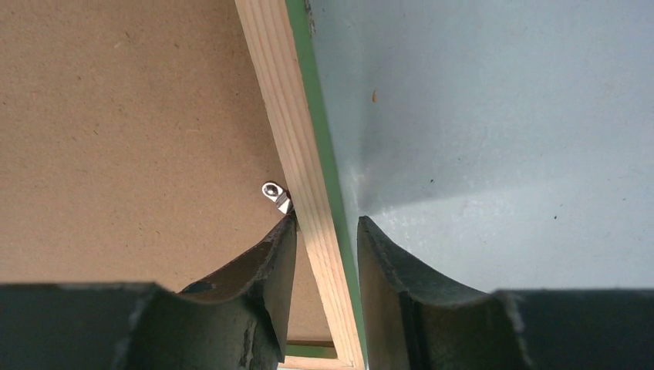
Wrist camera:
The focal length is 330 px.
- Give me the direct distance from the point at (359, 37) to the point at (243, 88).
A. 0.046 m
B. 0.080 m
- A
- What's the z-distance of the point at (325, 98) from the camera?
A. 0.191 m
B. 0.298 m
C. 0.079 m
D. 0.123 m
- D
- For this image, determine the depth of the point at (370, 35).
A. 0.173 m
B. 0.068 m
C. 0.109 m
D. 0.275 m
- C
- From the camera's point of view, which is nearer: the point at (359, 37) or the point at (248, 154)?
A. the point at (359, 37)
B. the point at (248, 154)
- A
- I want to know how far the point at (243, 88) is from the camera.
A. 0.338 m
B. 0.124 m
C. 0.205 m
- B
- How far into the scene is the point at (269, 107), counting from the camera?
A. 0.356 m
B. 0.118 m
C. 0.205 m
D. 0.618 m
- B
- Measure how far the point at (325, 98) and the point at (370, 35) are from each other.
A. 0.059 m
B. 0.040 m
C. 0.087 m
D. 0.027 m
- D
